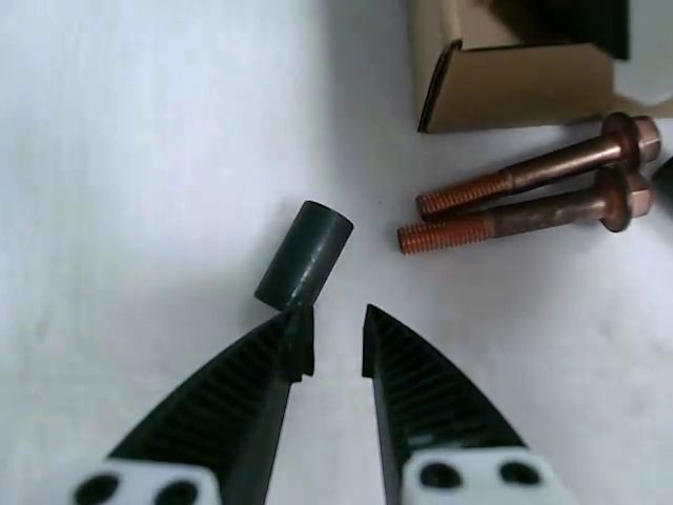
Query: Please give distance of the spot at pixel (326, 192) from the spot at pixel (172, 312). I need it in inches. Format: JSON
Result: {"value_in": 2.6}
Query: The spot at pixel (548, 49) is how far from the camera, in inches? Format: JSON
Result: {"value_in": 4.7}
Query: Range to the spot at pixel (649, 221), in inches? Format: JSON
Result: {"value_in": 6.2}
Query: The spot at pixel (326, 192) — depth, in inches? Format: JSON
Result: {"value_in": 6.4}
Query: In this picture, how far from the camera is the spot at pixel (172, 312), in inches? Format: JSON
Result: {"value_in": 6.2}
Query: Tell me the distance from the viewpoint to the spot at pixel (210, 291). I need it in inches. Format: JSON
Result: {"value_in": 6.2}
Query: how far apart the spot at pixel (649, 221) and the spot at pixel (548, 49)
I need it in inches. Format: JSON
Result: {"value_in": 3.0}
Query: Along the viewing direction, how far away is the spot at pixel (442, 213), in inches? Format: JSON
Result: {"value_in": 5.9}
